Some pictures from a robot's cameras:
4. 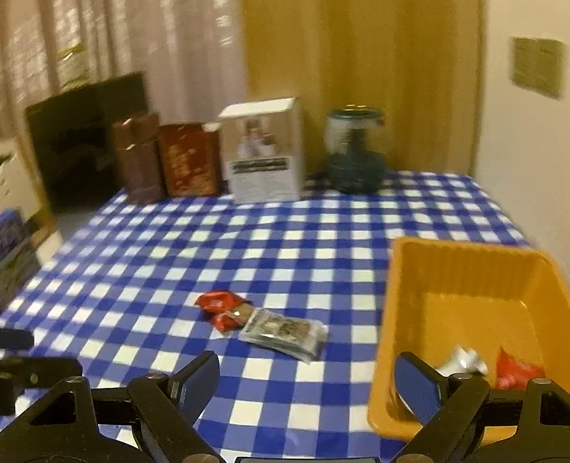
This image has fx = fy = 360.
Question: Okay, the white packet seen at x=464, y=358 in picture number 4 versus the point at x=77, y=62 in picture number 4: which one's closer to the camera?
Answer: The white packet seen at x=464, y=358 in picture number 4.

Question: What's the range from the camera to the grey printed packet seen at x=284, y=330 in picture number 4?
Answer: About 0.37 m.

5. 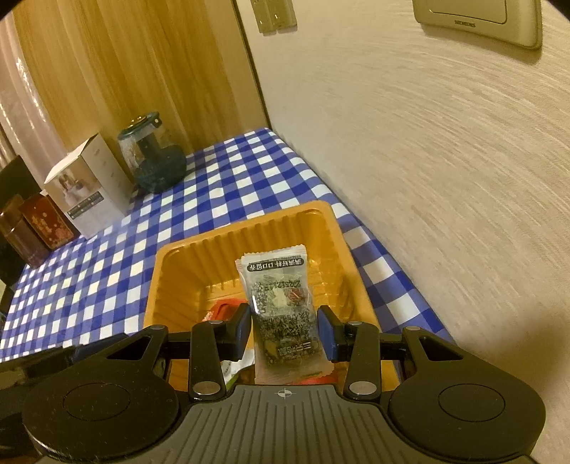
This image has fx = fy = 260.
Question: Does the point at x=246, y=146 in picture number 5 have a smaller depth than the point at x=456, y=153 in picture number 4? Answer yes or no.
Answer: Yes.

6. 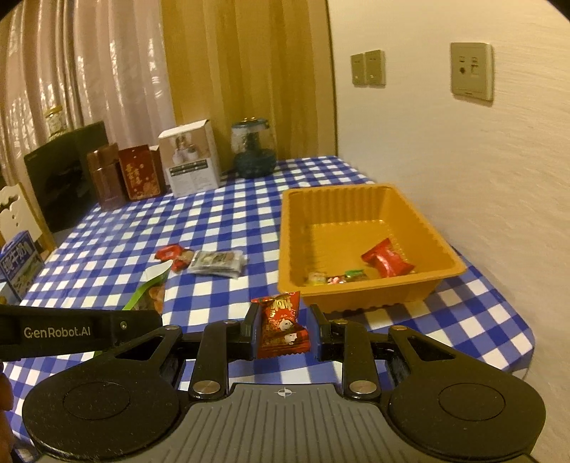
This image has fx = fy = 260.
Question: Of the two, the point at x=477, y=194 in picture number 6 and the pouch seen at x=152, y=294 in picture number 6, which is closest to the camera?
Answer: The pouch seen at x=152, y=294 in picture number 6.

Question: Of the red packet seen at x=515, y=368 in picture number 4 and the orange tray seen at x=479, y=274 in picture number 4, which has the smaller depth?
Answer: The red packet.

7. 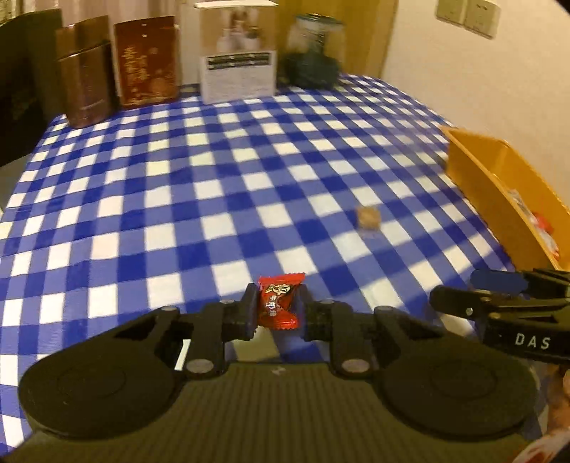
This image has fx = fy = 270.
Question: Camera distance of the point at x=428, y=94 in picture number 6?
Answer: About 0.36 m.

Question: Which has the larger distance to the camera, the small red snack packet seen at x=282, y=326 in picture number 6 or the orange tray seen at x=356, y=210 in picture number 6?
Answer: The orange tray.

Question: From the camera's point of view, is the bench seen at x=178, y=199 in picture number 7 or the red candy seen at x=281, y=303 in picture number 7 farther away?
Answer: The bench.

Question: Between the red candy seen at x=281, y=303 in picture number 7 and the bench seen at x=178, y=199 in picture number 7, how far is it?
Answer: About 0.17 m.

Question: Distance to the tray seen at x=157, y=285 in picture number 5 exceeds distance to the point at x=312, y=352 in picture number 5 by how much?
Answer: About 0.14 m.

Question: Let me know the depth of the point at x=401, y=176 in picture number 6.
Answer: About 0.52 m.

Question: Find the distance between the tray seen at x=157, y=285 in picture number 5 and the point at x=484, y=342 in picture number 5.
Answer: About 0.33 m.

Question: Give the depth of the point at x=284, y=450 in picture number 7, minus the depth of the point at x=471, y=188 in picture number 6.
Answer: -0.29 m.

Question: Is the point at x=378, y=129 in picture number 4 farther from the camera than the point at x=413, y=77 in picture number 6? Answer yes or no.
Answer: Yes.

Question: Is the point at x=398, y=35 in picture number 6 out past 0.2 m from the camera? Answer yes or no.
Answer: Yes.

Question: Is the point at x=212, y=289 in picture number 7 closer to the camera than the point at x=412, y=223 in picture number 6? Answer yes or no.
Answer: Yes.

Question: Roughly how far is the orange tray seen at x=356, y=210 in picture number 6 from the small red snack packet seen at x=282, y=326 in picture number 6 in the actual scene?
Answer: About 0.39 m.

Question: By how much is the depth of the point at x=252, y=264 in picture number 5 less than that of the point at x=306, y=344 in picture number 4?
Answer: 0.21 m.

